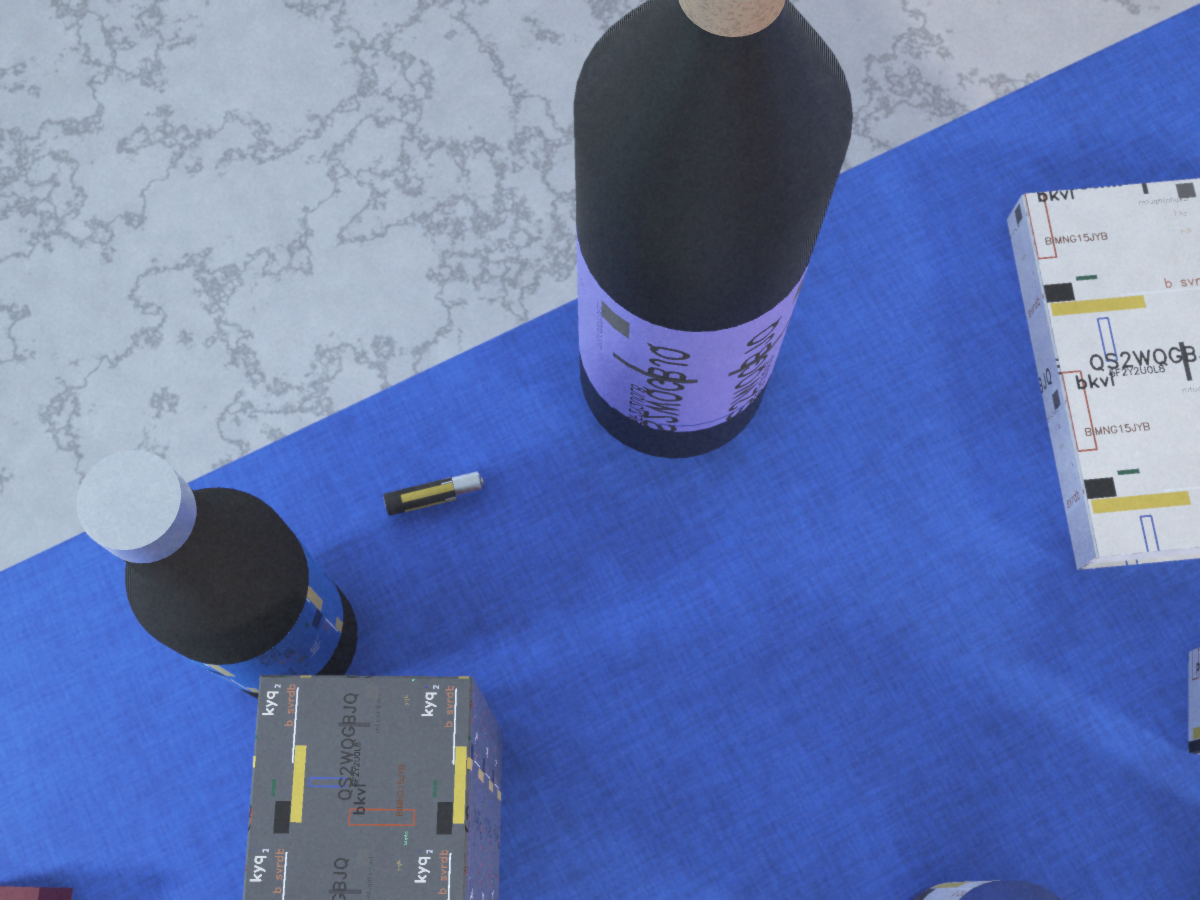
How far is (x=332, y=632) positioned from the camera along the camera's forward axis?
57.8 cm

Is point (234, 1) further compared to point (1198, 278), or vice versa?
point (234, 1)

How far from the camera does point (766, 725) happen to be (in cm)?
62.4

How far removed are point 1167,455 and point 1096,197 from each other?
0.419ft

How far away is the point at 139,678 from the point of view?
628 mm

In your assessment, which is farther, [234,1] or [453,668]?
[234,1]

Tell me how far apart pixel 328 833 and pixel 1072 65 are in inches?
20.76

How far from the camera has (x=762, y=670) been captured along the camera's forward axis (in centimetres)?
63.1

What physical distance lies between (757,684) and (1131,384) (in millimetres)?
216

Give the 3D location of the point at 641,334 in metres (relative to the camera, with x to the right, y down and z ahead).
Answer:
(0.015, -0.042, 0.527)

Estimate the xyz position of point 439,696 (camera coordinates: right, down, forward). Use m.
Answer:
(-0.052, 0.080, 0.463)

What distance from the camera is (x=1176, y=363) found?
64.6 cm

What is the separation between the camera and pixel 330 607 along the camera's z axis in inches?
22.35

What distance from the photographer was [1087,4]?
65.69 inches

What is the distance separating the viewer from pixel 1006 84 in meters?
1.636

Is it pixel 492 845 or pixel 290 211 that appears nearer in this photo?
pixel 492 845

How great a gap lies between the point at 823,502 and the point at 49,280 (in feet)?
3.815
